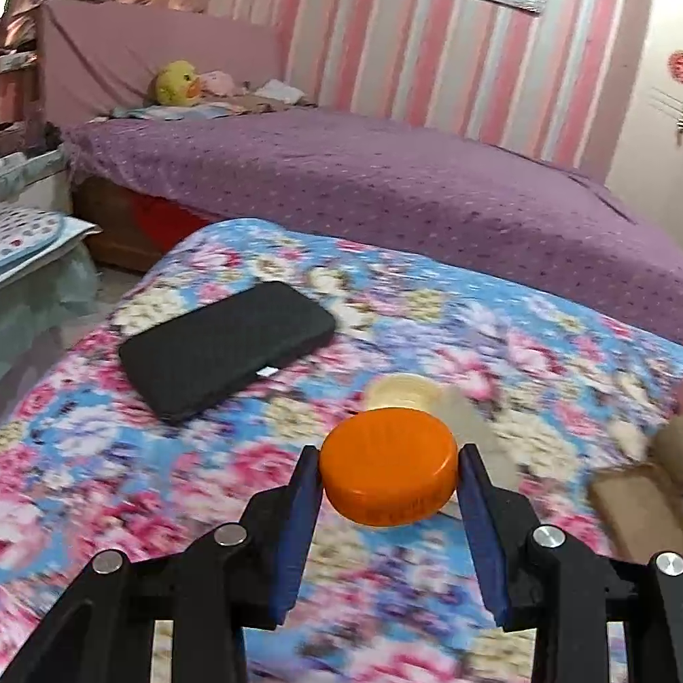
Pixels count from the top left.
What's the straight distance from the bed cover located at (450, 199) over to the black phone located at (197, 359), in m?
Approximately 0.808 metres.

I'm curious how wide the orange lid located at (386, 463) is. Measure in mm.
Approximately 36 millimetres.

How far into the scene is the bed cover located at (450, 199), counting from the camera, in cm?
Approximately 92.0 centimetres.

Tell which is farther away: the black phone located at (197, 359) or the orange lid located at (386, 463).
The black phone.

